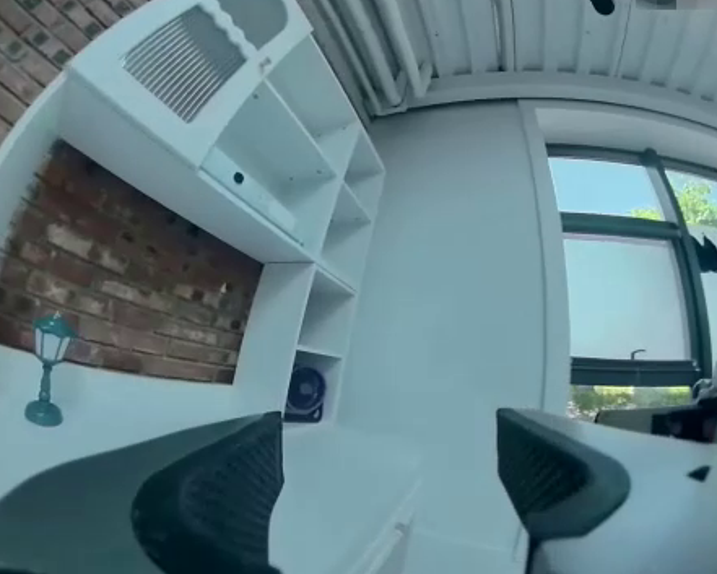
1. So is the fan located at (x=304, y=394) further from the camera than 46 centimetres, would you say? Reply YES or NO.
YES.
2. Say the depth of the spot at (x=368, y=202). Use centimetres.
The camera is 114.9 centimetres from the spot at (x=368, y=202).
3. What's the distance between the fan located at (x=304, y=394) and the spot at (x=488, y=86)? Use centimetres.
Estimated: 205.7 centimetres.
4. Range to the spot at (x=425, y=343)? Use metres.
Depth: 0.947 metres.
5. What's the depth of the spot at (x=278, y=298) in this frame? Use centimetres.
Depth: 78.2 centimetres.
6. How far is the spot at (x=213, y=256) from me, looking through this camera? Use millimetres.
The depth is 799 millimetres.
